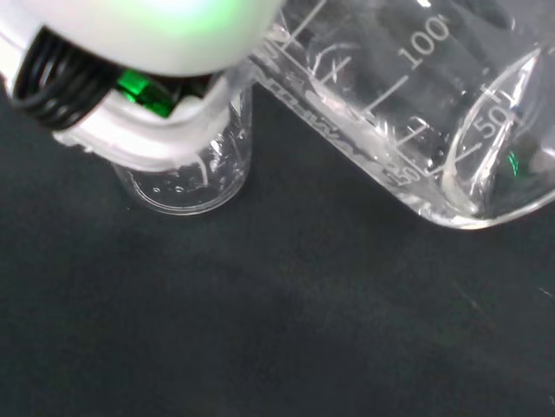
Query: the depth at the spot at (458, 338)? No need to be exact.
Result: 9 inches
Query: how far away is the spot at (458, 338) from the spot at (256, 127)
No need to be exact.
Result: 5 inches
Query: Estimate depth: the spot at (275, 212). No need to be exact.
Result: 10 inches
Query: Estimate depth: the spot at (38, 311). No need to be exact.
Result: 9 inches
